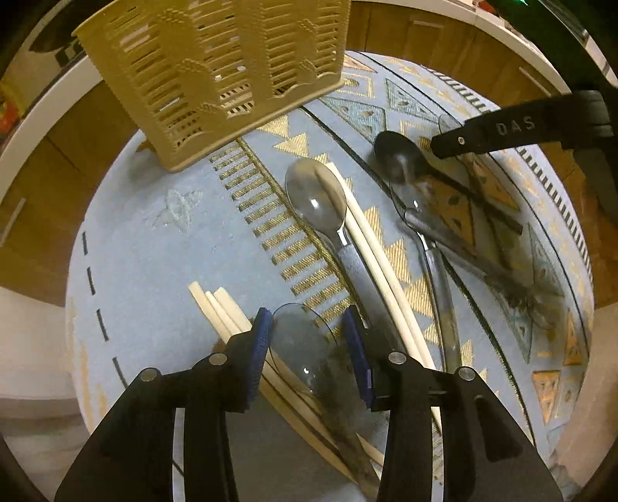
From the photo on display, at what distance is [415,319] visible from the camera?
0.412 ft

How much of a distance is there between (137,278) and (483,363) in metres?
0.245

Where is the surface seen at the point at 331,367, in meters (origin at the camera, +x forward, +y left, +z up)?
(0.120, -0.013, -0.061)

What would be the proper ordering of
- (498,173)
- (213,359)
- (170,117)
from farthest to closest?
(498,173) → (170,117) → (213,359)

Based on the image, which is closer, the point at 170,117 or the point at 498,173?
the point at 170,117

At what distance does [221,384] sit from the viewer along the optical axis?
0.216 feet

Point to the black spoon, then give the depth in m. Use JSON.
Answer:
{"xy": [397, 154], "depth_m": 0.144}

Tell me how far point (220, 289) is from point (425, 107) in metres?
0.240

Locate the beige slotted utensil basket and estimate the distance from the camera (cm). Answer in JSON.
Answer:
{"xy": [216, 77], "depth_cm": 11.3}

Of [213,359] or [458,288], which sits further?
[458,288]

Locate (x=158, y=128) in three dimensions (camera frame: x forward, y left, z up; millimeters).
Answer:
(119, 101, 86)

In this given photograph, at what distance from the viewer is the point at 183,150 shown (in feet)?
0.487

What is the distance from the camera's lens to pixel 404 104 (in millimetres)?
180

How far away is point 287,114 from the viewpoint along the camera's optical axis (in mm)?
174

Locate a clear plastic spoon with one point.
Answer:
(301, 343)

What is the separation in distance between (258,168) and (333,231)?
0.234 ft

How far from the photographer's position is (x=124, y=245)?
14.4cm

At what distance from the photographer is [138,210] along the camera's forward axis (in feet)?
0.498

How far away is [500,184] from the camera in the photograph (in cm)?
15.6

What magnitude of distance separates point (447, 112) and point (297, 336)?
247 mm
